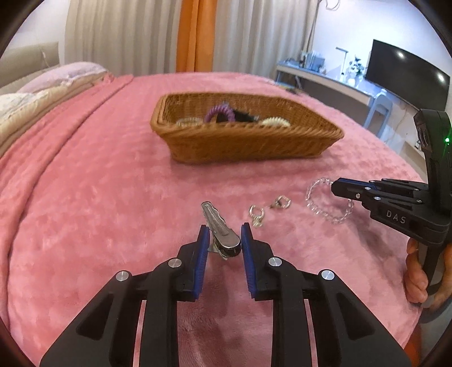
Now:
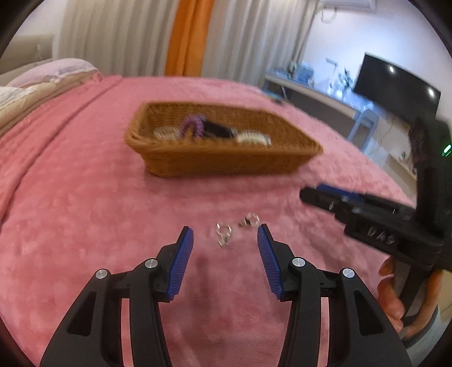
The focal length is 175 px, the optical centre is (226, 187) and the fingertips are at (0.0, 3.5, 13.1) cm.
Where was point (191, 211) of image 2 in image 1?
[221, 195]
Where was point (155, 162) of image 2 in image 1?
[182, 147]
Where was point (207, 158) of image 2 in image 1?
[234, 142]
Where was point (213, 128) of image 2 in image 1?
[235, 115]
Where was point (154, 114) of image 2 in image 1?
[174, 105]
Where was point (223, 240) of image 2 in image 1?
[257, 221]
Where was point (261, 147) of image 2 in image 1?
[285, 131]
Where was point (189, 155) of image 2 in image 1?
[216, 139]
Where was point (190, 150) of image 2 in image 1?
[217, 133]
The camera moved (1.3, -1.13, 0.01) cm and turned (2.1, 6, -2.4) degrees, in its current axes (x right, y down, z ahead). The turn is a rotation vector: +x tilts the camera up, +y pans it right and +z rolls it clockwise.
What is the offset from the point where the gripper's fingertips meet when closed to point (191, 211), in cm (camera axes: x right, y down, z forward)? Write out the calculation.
In image 1: (221, 195)
Lens distortion: too large to triangulate
Depth ≈ 18.3 cm
Right of the camera = (x - centre x) · depth / focal length = (191 - 226) · 18.3 / 175 = -3.7 cm
Down from the camera = (y - centre y) · depth / focal length = (211 - 187) · 18.3 / 175 = 2.5 cm
From the fingertips = (right, down, depth) - fingertips = (-3.7, 2.5, 18.3) - (0.0, 3.5, 13.1) = (-3.7, -1.0, 5.2) cm
Is that point where the fingertips would close? no
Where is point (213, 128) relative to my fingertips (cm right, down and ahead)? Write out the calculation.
In image 1: (235, 115)
Lens distortion: small
Corrected for the turn = (235, 115) rotated by (-2.1, -6, 2.4) degrees = (219, 122)
Disparity in x = 219 - 213 = 6 px, too small to triangulate
Depth ≈ 27.2 cm
Right of the camera ≈ -2.1 cm
Down from the camera ≈ -9.6 cm
From the fingertips = (right, down, depth) - fingertips = (-2.1, -9.6, 27.2) - (0.0, 3.5, 13.1) = (-2.1, -13.1, 14.1) cm
Is that point where the fingertips would close? no
